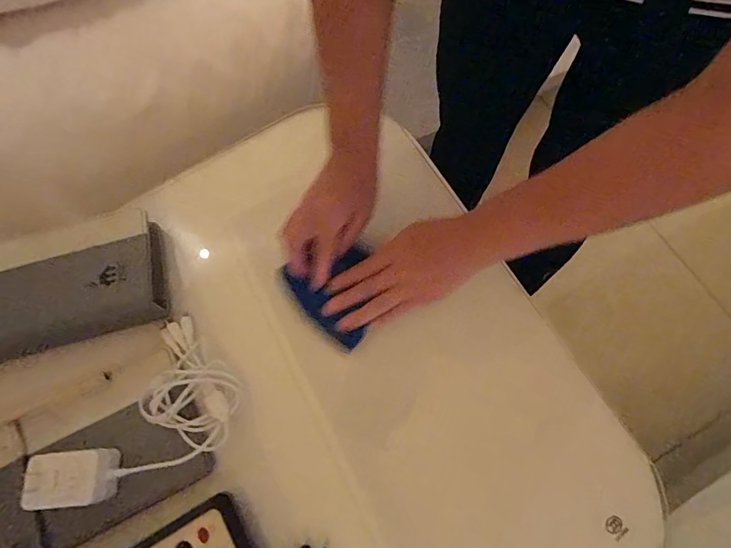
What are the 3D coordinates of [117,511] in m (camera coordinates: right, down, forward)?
(-0.215, 0.207, 0.367)

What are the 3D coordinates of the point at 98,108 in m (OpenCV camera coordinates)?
(-0.365, -0.227, 0.579)

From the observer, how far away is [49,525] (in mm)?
357

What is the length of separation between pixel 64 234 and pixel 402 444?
45.1cm

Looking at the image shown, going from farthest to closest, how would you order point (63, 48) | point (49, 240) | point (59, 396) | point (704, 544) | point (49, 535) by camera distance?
point (63, 48) → point (704, 544) → point (49, 240) → point (59, 396) → point (49, 535)

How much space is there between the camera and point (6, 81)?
56.4 centimetres

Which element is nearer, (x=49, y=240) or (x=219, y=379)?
(x=219, y=379)

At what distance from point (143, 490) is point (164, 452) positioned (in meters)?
0.037

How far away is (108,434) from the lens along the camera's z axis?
1.248 ft

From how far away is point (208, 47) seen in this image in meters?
0.605

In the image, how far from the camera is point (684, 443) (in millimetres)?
851

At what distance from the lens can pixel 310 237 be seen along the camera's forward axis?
405mm

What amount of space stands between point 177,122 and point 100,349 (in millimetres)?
337

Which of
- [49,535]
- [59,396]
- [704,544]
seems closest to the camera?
[49,535]

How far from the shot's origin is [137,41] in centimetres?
59.2

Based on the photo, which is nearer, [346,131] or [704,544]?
[346,131]

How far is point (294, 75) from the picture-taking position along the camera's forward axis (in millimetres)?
615

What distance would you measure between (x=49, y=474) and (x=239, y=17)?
1.994ft

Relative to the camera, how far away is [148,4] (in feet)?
1.950

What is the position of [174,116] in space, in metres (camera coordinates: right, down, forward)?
(-0.267, -0.221, 0.591)

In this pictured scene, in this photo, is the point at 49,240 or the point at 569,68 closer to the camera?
the point at 49,240

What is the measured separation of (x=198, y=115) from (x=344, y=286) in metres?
0.370

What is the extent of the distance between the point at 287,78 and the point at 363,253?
1.136ft
